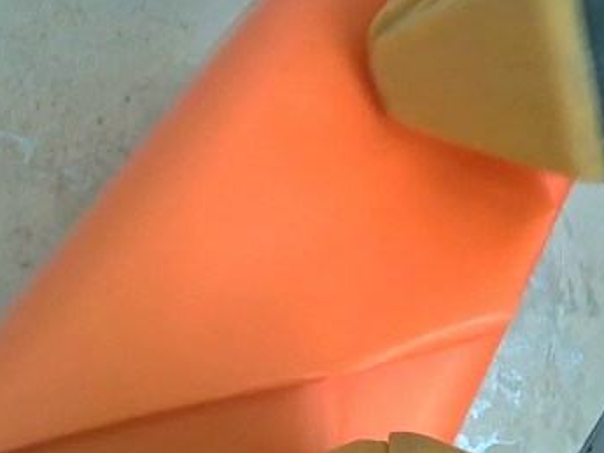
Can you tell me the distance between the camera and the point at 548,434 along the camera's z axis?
0.315 meters

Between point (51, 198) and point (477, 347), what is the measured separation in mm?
174

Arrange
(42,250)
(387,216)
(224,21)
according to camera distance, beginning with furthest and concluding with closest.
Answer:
(224,21)
(42,250)
(387,216)

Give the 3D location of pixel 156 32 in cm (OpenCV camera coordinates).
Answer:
(-5.5, -7.5, 27.0)

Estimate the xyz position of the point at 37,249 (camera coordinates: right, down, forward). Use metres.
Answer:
(-0.087, 0.007, 0.238)

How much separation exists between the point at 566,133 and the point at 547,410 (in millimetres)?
259

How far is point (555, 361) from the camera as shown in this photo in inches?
12.86

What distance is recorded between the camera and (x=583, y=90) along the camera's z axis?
3.54 inches

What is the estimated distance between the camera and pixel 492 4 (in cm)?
9.0

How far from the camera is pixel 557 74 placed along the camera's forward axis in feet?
0.294

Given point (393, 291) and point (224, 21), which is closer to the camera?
point (393, 291)

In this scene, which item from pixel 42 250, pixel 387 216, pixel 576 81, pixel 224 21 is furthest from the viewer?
pixel 224 21

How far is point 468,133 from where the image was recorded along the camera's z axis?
0.351 feet

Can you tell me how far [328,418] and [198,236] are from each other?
3.2 centimetres

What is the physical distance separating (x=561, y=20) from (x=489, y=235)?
0.043m

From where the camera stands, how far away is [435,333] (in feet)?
0.360

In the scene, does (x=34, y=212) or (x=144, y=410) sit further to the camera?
(x=34, y=212)

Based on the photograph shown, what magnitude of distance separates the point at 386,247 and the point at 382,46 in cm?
3.3

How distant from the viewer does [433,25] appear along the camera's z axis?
0.100 m

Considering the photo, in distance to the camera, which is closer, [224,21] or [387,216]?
[387,216]

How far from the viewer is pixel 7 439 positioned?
86 mm

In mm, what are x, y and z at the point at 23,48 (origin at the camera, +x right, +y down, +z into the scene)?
(-96, -62, 248)
